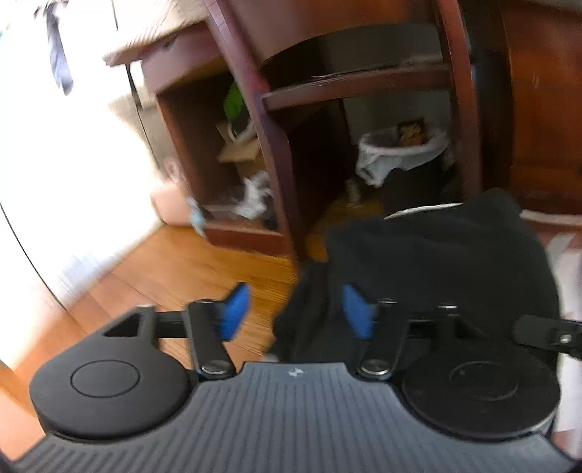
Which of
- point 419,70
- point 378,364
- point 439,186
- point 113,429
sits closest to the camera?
point 113,429

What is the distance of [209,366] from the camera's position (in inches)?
2.62

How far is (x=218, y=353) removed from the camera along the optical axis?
0.237ft

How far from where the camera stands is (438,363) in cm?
6.1

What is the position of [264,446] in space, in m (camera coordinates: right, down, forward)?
(-0.007, 0.041, 0.043)

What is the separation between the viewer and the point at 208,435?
0.04m

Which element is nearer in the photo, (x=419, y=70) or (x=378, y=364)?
(x=378, y=364)

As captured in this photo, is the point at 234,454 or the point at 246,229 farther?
the point at 246,229

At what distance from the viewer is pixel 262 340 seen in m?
0.60

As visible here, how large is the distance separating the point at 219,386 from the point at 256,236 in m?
0.81

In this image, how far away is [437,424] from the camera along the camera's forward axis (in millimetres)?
44

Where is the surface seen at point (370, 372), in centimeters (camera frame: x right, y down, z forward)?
(1.9, 3.4, 6.4)

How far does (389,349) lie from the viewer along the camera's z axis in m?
0.07

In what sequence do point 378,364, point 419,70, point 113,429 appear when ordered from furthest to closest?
point 419,70, point 378,364, point 113,429

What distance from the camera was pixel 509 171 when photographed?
1.329 ft

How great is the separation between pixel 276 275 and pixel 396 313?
705 millimetres

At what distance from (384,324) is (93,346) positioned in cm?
9.5

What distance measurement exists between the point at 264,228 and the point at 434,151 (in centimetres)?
54.7

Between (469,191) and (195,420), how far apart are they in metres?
0.47

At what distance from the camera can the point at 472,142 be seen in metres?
0.34

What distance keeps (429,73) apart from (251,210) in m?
0.71

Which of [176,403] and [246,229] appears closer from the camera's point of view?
[176,403]

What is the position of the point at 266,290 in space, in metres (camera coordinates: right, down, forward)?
(-0.088, 0.139, 0.744)
